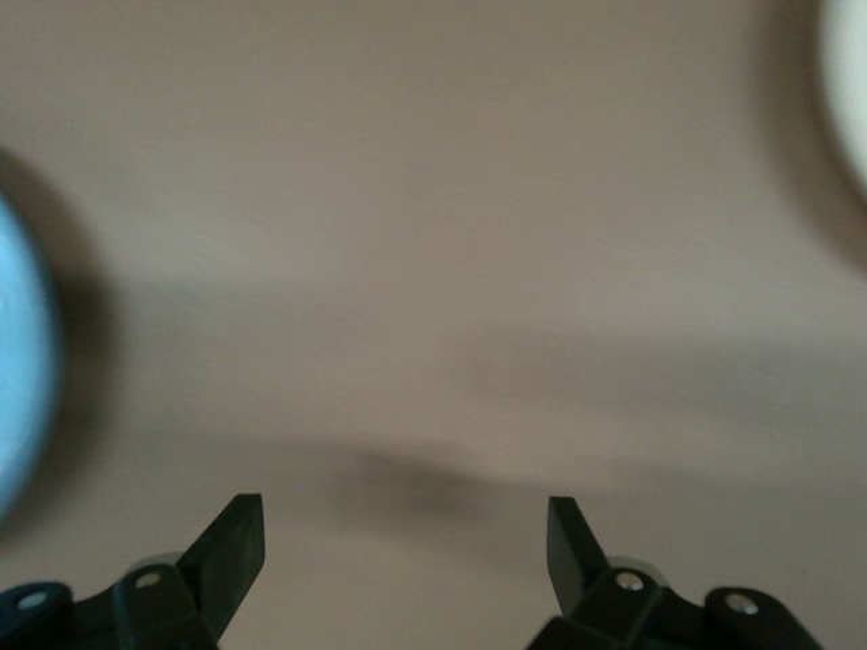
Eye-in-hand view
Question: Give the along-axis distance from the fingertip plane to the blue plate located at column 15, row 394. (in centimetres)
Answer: about 5.1 cm

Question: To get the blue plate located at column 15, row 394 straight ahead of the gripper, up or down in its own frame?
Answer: up

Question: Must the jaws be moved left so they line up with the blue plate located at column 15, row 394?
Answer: yep

